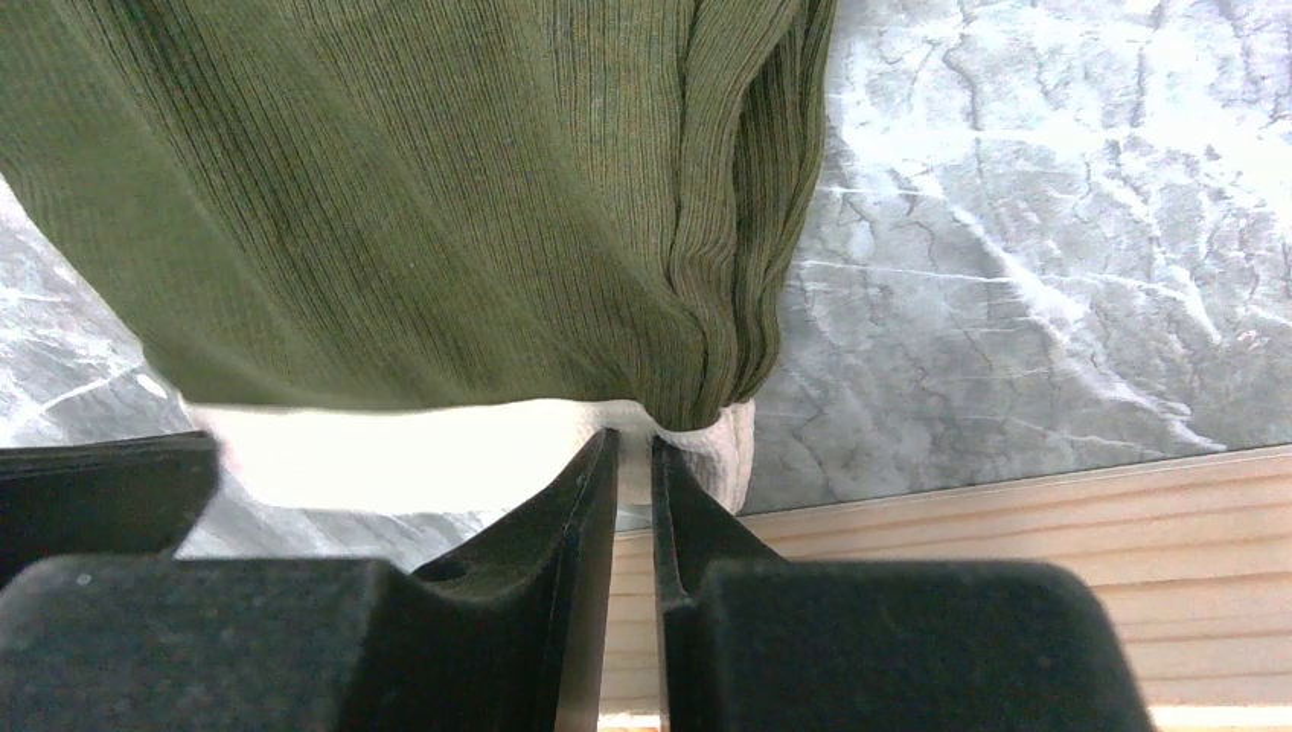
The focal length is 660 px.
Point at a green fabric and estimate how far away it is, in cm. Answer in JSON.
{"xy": [401, 205], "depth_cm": 12.0}
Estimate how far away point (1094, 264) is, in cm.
11.2
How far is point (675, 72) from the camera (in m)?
0.102
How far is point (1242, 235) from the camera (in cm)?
10.4
